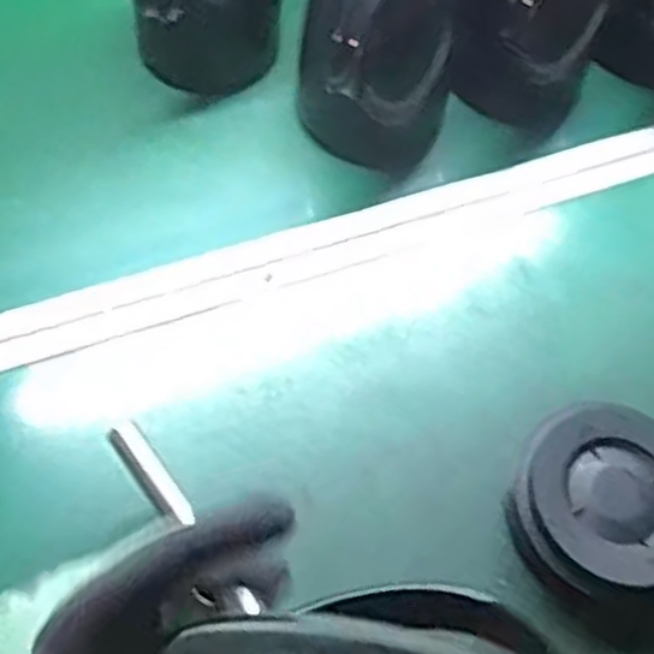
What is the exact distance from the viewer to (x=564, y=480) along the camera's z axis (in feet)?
1.83

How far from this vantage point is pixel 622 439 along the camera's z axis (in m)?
0.57

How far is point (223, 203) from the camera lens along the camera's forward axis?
73.7cm

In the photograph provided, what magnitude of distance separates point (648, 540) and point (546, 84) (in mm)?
366

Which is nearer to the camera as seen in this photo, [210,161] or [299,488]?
[299,488]

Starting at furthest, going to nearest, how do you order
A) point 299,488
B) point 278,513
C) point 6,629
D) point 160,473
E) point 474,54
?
point 474,54 > point 299,488 > point 160,473 > point 278,513 > point 6,629

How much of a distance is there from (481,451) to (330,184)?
263mm

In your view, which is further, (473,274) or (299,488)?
(473,274)

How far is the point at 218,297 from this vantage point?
26.02 inches

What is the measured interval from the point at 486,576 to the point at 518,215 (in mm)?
283

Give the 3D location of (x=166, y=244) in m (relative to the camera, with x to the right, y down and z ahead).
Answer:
(-0.134, -0.069, 0.737)

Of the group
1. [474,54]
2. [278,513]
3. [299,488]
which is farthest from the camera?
[474,54]

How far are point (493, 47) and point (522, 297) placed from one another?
7.65 inches

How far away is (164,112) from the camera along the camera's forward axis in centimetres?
74.8

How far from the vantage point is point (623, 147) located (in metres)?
0.74

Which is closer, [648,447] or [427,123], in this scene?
[648,447]

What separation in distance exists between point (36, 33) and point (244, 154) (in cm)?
23.7

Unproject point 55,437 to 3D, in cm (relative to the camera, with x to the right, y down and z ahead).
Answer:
(-18.3, 7.2, 61.6)

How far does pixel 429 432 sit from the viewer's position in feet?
1.97

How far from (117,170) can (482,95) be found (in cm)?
31.1

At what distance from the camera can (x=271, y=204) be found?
735 millimetres

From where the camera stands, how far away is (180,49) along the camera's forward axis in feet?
2.44

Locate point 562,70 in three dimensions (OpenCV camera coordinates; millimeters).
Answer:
(195, -212, 710)
